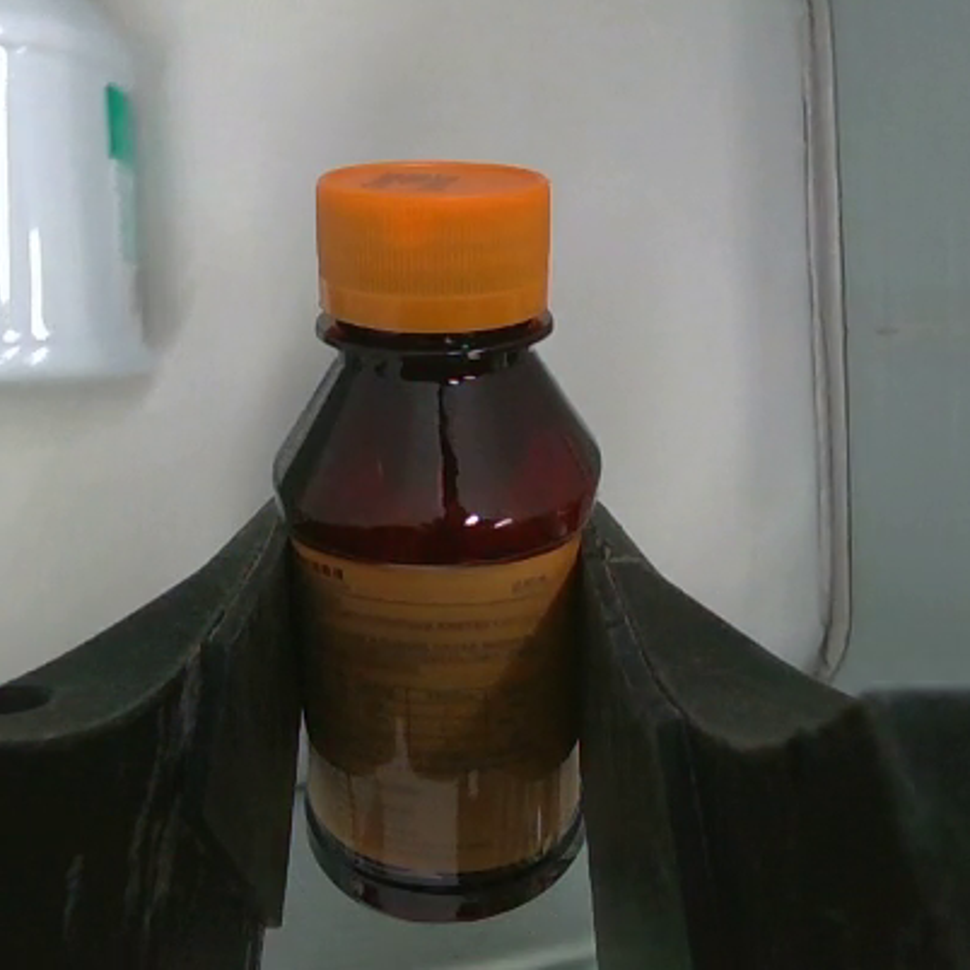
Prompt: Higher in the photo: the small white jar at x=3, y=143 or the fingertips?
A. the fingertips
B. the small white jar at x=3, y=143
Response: B.

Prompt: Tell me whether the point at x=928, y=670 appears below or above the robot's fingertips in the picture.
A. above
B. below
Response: B.

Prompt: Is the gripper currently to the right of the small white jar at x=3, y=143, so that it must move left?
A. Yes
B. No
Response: A.

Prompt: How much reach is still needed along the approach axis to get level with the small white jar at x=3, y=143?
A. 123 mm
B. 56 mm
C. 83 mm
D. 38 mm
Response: B.

